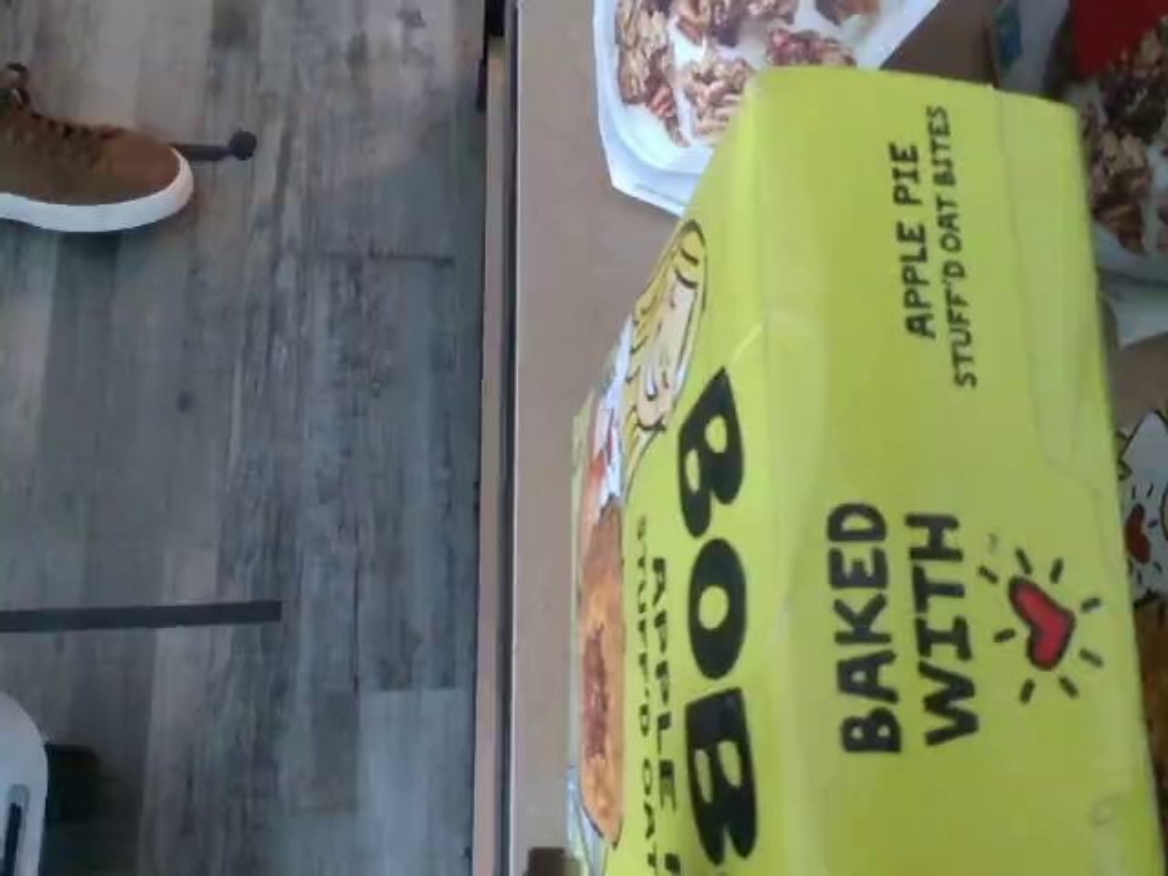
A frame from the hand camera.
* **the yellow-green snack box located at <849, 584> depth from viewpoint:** 13.0 centimeters
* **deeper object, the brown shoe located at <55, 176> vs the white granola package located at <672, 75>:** the brown shoe
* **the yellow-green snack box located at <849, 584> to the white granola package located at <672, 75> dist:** 18.0 centimeters
